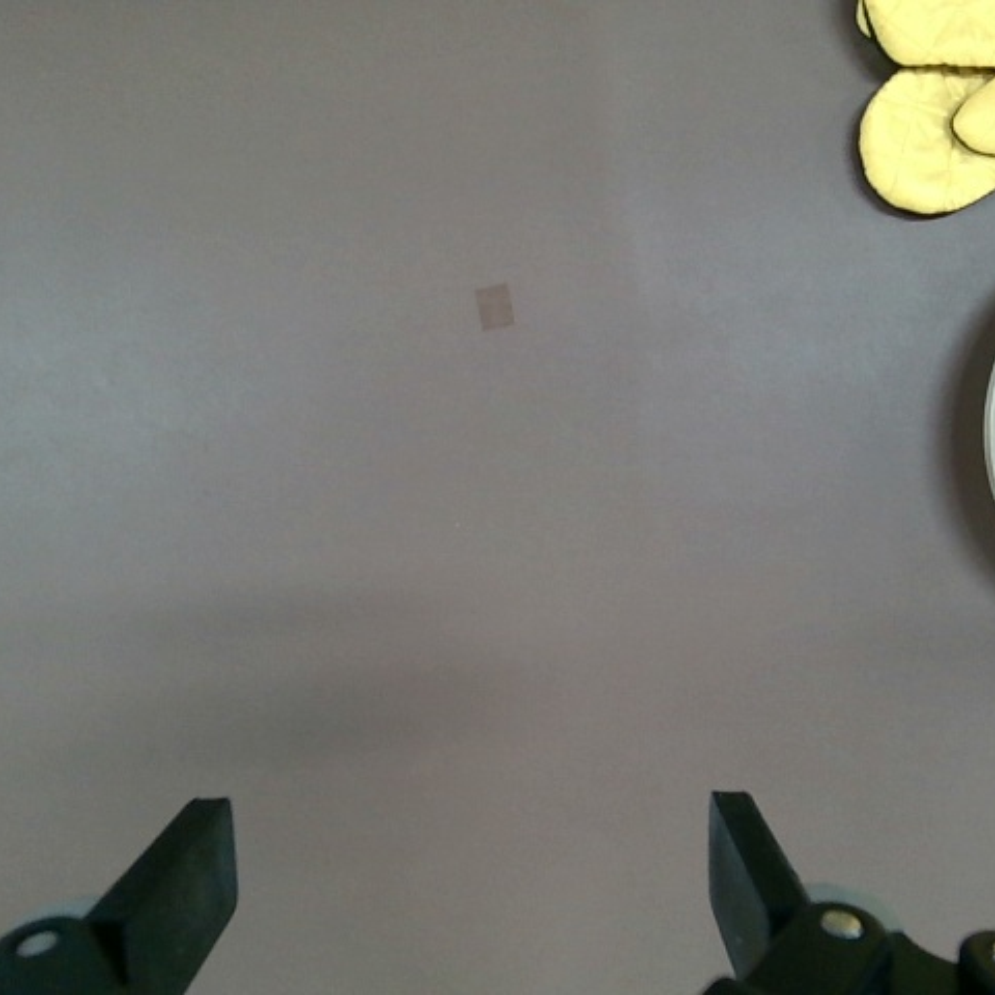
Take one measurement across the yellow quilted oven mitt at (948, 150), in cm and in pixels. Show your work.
Real size: about 10.2 cm
Endpoints: (887, 80), (987, 194)
Size in pixels = sqrt((987 - 887)^2 + (194 - 80)^2) = 152 px
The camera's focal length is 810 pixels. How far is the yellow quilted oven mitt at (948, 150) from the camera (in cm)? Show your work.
Distance from the camera = focal length * real size / size in pixels = 810 * 10.2 / 152 = 54.4 cm
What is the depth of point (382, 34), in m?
0.559
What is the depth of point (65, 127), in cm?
57.4
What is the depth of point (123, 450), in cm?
59.3
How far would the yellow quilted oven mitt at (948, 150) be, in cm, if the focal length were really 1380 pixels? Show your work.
Distance from the camera = focal length * real size / size in pixels = 1380 * 10.2 / 152 = 92.6 cm
